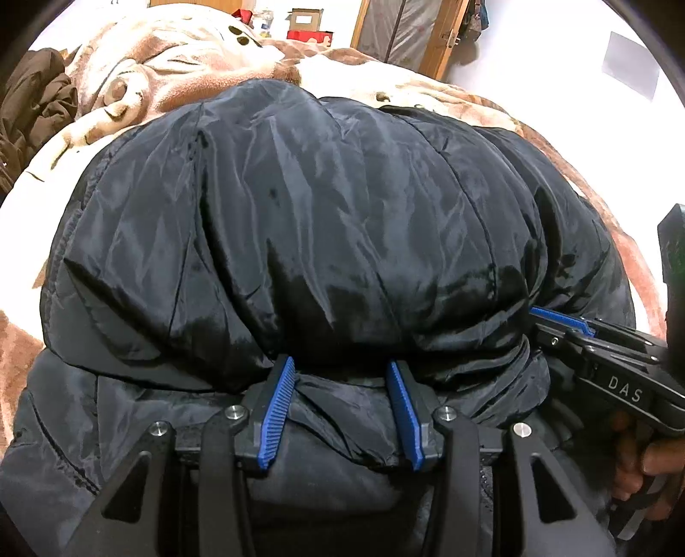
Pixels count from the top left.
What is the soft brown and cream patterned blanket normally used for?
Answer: It is normally used to keep someone warm, such as when sleeping or resting.
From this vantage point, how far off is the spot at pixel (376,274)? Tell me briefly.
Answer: Depth: 9.0 cm.
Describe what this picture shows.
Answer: Black grippers with blue pads are holding a shiny black puffy garment that lies on a brown and cream patterned blanket, with a white wall and some household items in the background.
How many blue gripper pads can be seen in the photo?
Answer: There are three blue gripper pads in view.
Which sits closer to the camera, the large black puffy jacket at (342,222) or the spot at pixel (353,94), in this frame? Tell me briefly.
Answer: I'd say the large black puffy jacket at (342,222).
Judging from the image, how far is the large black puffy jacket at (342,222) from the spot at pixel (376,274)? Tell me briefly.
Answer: Roughly 2.2 cm in a straight line.
